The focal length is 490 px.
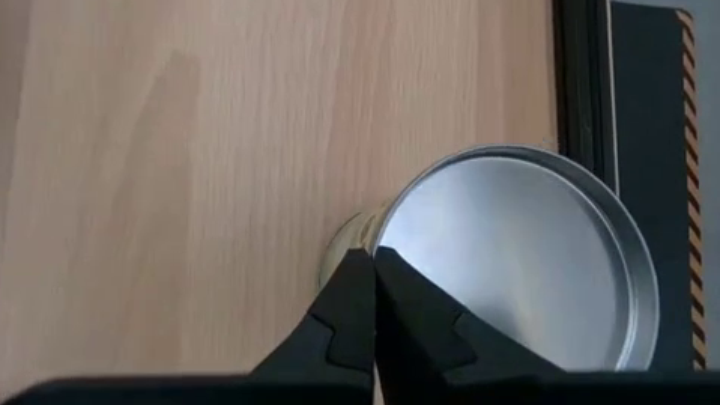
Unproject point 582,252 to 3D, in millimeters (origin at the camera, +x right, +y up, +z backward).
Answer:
(56, -13, -128)

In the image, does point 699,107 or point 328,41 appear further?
point 699,107

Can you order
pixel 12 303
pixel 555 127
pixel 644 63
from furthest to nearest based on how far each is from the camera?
pixel 644 63 > pixel 555 127 > pixel 12 303

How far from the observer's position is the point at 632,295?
0.131 metres

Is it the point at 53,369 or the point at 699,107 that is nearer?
the point at 53,369

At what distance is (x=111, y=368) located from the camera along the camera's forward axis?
7.38 inches

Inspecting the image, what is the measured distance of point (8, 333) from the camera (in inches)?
7.15

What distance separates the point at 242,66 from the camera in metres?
0.208

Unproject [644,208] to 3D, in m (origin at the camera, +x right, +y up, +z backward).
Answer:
(0.652, -0.013, -1.164)

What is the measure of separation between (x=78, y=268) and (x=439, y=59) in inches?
7.04

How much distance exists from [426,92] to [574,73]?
0.343ft

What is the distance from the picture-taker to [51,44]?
0.630 ft

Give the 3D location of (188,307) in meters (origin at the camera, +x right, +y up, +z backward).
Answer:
(-0.070, -0.043, -0.195)

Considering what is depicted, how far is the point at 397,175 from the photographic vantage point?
0.714 ft

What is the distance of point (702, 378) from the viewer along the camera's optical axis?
3.9 cm

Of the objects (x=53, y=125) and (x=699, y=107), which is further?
(x=699, y=107)

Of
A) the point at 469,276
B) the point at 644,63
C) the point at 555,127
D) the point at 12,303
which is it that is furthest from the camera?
the point at 644,63

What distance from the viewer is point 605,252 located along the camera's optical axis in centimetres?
13.1

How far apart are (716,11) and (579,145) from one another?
137.1 centimetres

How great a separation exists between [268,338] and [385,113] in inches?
4.30

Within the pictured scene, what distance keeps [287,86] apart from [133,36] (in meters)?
0.068

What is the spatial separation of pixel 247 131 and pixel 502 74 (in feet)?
0.484

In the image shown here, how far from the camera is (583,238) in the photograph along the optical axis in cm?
12.9
